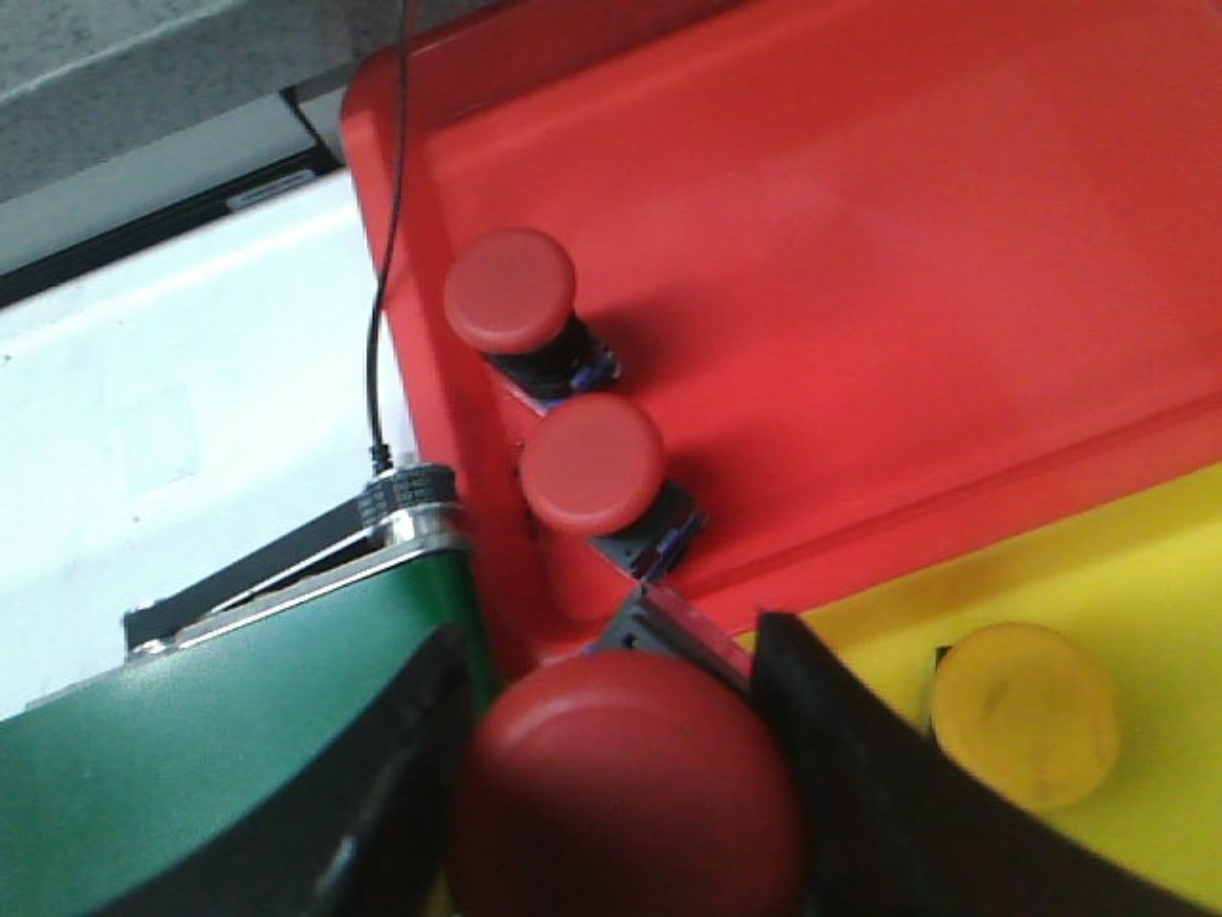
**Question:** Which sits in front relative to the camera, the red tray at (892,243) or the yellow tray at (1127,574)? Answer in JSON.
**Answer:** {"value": "yellow tray"}

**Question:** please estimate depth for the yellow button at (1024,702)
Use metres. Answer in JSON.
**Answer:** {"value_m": 0.200}

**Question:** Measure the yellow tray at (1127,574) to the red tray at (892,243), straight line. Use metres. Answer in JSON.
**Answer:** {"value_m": 0.128}

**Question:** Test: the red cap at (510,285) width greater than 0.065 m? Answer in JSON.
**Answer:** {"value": false}

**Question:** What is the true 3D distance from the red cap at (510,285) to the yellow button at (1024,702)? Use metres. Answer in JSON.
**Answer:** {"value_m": 0.164}

